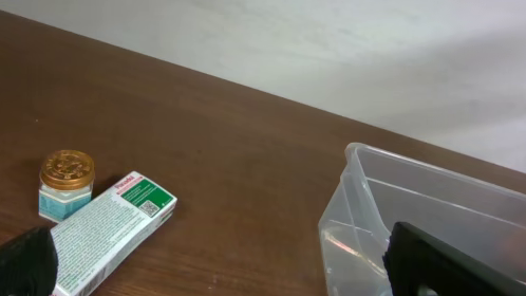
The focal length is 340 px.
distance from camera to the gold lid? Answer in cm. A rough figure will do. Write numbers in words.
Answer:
Twenty-seven centimetres.
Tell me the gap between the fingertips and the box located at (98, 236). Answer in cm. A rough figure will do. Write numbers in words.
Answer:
Eighteen centimetres.
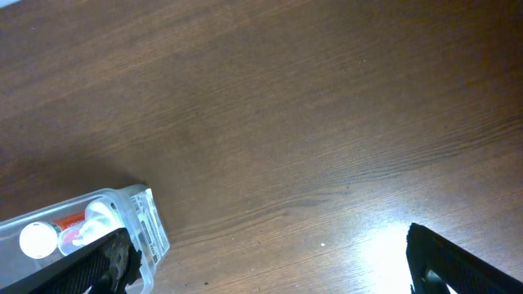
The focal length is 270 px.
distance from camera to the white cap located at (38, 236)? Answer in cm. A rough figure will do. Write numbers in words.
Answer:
Twenty-five centimetres.
